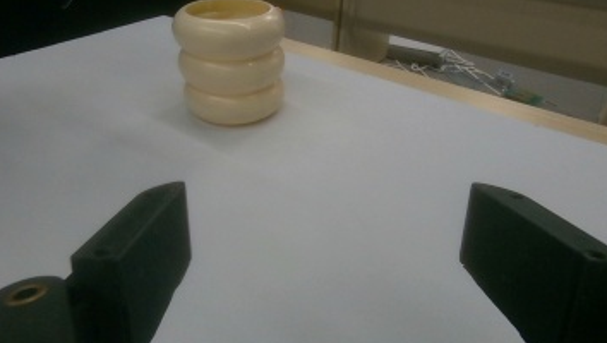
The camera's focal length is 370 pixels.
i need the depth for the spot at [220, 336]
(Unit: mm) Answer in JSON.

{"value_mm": 198}

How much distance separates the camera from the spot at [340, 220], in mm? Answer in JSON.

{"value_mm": 272}

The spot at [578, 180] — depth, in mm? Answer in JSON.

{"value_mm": 322}

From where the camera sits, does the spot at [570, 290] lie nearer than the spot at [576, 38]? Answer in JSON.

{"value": true}

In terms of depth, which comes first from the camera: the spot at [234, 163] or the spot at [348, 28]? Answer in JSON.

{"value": "spot at [234, 163]"}

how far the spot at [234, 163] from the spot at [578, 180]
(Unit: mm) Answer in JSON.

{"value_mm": 294}

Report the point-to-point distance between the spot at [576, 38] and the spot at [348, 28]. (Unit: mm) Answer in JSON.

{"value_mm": 887}

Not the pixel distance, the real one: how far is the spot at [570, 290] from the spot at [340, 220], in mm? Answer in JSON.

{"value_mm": 204}

